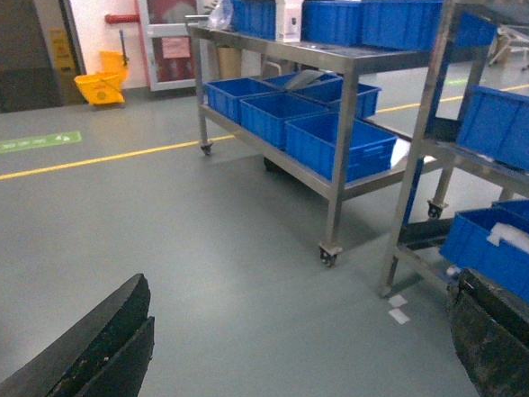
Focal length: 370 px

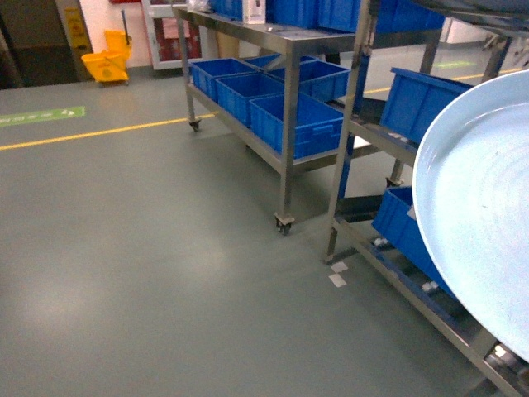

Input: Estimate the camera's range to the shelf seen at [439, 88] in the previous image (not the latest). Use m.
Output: 1.05 metres.
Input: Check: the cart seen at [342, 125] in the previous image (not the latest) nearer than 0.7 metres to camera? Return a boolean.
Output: False
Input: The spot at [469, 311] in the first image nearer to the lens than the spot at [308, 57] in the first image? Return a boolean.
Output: True
